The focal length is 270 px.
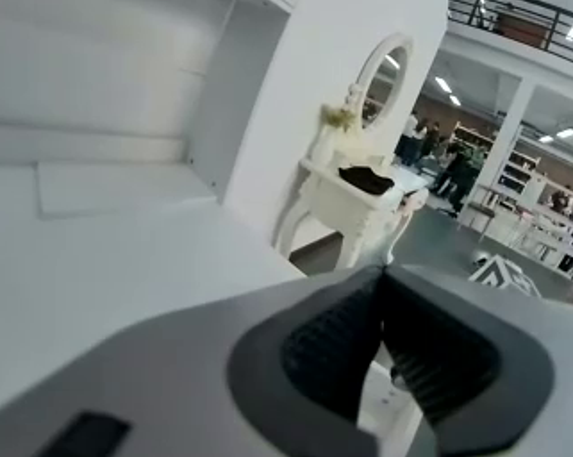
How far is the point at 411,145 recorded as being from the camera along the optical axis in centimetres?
514.9

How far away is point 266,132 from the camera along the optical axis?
979 mm

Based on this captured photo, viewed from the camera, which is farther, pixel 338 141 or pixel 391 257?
pixel 391 257

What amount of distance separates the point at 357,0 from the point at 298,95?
47.6 centimetres

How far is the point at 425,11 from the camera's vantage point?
1.176 metres

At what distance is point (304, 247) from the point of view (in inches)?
76.34

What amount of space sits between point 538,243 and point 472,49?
3.267 metres

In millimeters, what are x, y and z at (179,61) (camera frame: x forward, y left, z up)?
(612, 298, 393)

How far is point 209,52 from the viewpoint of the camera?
64.2cm

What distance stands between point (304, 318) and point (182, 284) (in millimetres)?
447

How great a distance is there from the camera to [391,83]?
4.816ft

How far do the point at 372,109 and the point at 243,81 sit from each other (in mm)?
1231

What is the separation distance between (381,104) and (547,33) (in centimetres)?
340.8

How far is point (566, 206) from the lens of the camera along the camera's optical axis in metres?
2.979

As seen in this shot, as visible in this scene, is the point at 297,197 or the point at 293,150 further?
the point at 297,197

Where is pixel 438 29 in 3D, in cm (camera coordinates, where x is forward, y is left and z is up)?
(143.6, -109.6, 148.6)

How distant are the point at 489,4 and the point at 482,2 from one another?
120 mm

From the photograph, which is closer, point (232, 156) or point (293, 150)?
point (232, 156)

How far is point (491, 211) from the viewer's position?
303.0cm

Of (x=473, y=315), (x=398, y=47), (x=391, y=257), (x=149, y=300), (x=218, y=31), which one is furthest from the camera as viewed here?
(x=391, y=257)

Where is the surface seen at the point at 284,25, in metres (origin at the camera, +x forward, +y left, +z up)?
(0.481, 0.030, 0.422)

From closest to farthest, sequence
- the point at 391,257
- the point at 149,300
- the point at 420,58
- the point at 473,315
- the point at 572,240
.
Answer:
the point at 473,315 → the point at 149,300 → the point at 420,58 → the point at 391,257 → the point at 572,240

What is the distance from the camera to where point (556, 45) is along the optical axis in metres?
1.892
